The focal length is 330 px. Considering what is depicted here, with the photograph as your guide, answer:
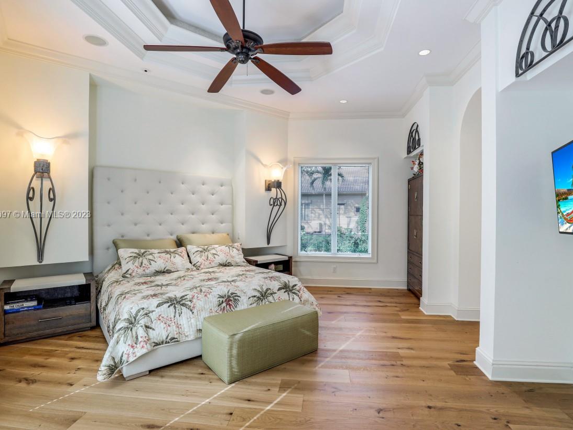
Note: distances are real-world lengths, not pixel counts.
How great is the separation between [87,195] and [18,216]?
603 millimetres

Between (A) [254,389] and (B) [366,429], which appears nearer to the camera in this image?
(B) [366,429]

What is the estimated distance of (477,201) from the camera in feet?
12.1

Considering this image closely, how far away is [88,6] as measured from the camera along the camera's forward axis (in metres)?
2.57

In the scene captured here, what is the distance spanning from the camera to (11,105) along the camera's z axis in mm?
3009

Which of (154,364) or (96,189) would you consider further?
(96,189)

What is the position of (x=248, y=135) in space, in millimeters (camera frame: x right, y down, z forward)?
(-549, -1168, 4784)

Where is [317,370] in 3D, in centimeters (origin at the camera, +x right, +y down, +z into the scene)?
(24, 119, 250)

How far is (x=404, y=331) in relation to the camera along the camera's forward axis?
10.9 feet

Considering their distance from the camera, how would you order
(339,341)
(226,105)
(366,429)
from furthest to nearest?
1. (226,105)
2. (339,341)
3. (366,429)

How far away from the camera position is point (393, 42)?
303 cm

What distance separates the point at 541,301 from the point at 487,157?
3.60 ft

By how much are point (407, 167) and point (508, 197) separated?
2860 mm

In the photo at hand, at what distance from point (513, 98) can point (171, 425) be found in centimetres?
305

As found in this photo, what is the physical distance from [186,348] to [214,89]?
2.41 m

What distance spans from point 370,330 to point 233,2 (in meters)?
3.36

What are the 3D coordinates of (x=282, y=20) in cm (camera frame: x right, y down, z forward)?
(-4, -187, 316)

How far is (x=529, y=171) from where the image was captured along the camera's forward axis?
7.49ft

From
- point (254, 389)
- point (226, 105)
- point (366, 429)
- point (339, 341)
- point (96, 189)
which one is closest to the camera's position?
point (366, 429)

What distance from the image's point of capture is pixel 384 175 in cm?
513

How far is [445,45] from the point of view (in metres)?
3.08

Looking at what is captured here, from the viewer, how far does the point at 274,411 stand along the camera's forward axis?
1978 millimetres
